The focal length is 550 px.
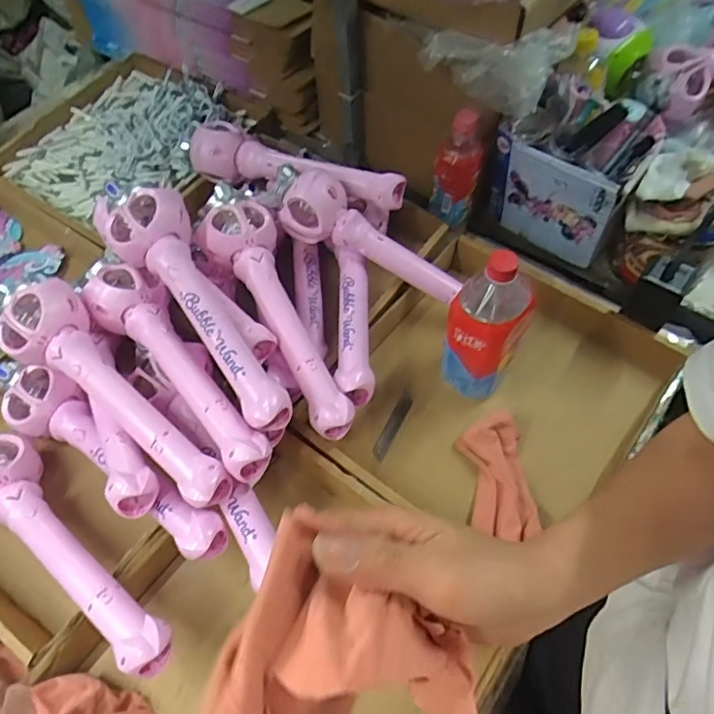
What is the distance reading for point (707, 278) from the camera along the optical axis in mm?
813

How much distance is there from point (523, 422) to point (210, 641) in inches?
17.15

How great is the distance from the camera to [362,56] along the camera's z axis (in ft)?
2.552

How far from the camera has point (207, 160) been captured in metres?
0.814

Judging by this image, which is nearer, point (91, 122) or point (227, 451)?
point (227, 451)

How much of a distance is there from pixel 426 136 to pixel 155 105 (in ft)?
1.502

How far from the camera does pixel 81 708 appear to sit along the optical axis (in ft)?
1.679

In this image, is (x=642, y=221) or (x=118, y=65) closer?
(x=642, y=221)

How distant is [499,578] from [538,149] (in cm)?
64.3

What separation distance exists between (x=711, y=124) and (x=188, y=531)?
971 millimetres

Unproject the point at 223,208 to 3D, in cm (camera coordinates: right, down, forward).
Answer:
(-17.5, -19.4, 71.8)

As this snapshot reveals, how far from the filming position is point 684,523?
31.3 centimetres

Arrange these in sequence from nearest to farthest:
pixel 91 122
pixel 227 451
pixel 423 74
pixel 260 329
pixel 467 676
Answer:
pixel 467 676 → pixel 227 451 → pixel 260 329 → pixel 423 74 → pixel 91 122

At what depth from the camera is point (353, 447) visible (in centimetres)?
67.8

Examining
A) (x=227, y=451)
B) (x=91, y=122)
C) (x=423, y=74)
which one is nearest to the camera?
(x=227, y=451)

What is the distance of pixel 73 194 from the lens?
921mm

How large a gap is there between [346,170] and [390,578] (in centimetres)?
61.7

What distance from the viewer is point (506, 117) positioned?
72.2 cm

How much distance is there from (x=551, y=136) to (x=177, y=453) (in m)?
0.623

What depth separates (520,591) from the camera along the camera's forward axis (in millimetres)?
248

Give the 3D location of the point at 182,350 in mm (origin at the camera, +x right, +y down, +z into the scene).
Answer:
(-203, -7, 638)

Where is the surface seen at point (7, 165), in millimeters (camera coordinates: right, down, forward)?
(-602, -329, 946)

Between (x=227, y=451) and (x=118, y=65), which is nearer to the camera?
(x=227, y=451)
